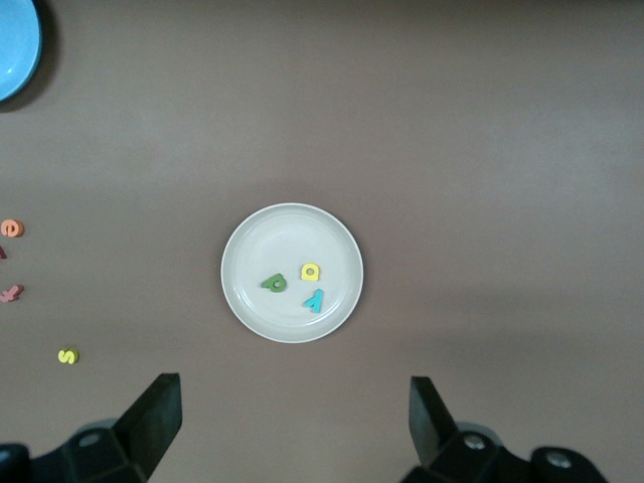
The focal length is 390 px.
* **hand lateral shift for the beige plate located at (293,232):** 30 mm to the left.
* **Vertical TCP aim correction toward the beige plate located at (293,232) (wrist cam):** Up.
* **axial distance tip to the beige plate located at (293,232):** 400 mm.
